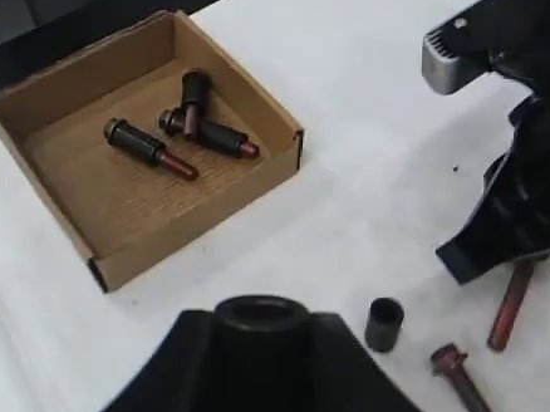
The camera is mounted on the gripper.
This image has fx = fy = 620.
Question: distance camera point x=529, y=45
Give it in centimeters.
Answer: 25.7 centimeters

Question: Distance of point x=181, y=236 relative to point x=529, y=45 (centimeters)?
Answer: 21.4 centimeters

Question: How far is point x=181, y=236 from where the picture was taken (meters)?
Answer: 0.373 meters

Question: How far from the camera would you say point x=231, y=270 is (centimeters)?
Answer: 37.4 centimeters

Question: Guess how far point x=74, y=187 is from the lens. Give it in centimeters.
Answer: 41.0 centimeters

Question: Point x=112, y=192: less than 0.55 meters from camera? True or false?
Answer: true

